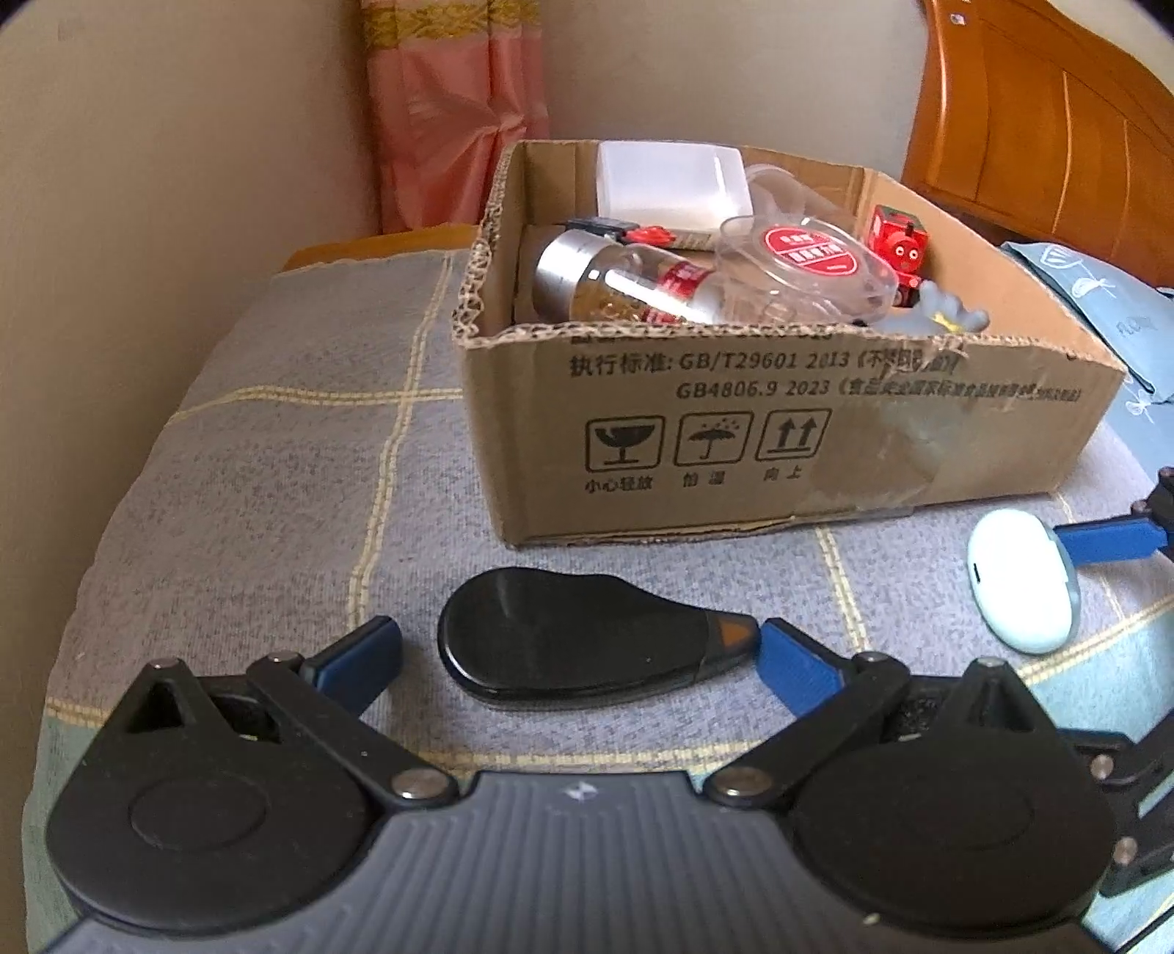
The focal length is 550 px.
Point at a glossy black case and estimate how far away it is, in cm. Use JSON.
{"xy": [580, 646], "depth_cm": 13.6}
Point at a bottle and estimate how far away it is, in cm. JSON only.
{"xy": [624, 283], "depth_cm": 18.2}
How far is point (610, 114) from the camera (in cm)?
81.1
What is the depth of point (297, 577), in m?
0.161
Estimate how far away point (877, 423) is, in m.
0.144
